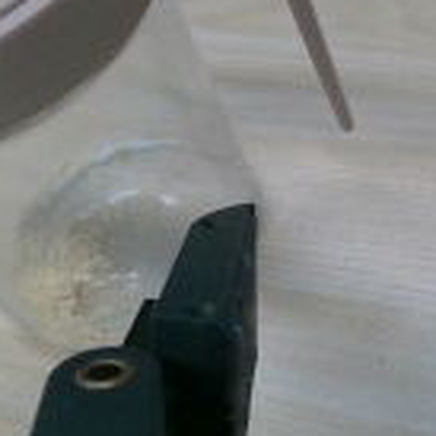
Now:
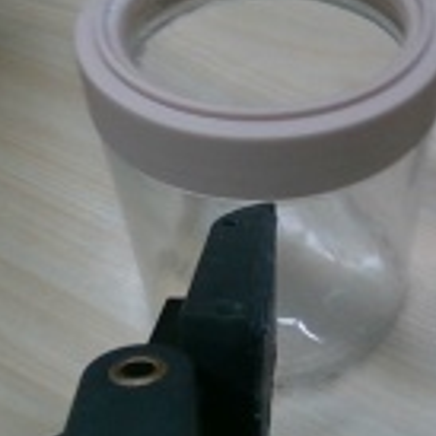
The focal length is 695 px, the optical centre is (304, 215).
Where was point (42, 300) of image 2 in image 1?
out of view
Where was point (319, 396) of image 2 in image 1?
hidden
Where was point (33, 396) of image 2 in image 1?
out of view
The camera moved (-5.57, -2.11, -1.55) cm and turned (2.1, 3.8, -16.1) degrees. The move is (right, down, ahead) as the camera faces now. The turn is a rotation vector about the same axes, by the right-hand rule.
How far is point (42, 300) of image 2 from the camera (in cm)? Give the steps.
In image 1: out of view, so can't triangulate
Depth ~ 20.9 cm
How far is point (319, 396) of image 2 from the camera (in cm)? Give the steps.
In image 1: hidden, so can't triangulate
Depth ~ 18.9 cm
